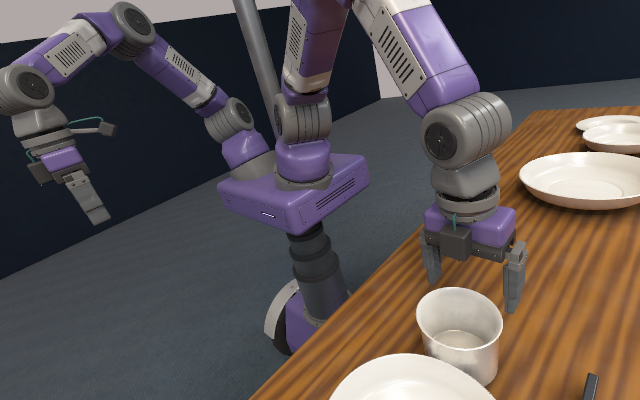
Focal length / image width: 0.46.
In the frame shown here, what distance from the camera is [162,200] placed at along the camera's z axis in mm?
3946

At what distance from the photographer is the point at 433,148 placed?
33.2 cm

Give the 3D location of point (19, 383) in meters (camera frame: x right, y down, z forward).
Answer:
(-1.673, 1.021, 1.683)

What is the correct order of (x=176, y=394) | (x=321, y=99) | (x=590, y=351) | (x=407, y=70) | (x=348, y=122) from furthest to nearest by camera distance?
(x=348, y=122) > (x=176, y=394) > (x=321, y=99) > (x=590, y=351) > (x=407, y=70)

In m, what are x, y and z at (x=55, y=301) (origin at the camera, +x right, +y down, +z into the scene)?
(-2.084, 0.800, 2.382)

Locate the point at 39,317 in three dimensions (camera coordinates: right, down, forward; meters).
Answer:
(-2.072, 0.868, 2.233)

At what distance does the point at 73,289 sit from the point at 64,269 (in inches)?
22.16

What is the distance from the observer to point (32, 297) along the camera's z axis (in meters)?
2.533

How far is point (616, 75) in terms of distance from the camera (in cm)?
383.9

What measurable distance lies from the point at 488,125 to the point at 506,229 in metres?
0.119

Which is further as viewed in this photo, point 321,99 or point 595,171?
point 595,171

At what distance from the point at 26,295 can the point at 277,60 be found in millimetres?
4179

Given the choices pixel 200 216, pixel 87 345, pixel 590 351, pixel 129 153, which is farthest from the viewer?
pixel 129 153

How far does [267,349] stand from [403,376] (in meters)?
1.218

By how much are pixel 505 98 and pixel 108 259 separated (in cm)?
530.5

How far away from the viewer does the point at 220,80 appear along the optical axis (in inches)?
166.40

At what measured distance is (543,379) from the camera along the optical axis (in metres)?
0.399

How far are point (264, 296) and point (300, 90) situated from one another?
4.974ft

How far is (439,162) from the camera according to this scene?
0.335m

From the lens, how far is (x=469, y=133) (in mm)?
291

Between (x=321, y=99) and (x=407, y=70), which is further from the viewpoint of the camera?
(x=321, y=99)

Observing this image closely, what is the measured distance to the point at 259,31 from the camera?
74.1 cm

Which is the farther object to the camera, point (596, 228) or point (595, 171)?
point (595, 171)
